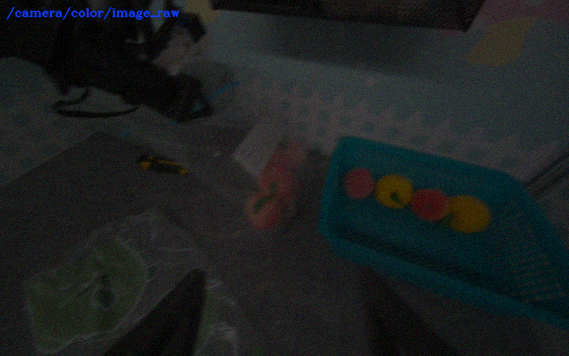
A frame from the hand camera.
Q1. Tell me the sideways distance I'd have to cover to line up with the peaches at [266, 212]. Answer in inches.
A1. 1.1in to the left.

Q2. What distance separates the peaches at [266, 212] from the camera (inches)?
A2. 14.8in.

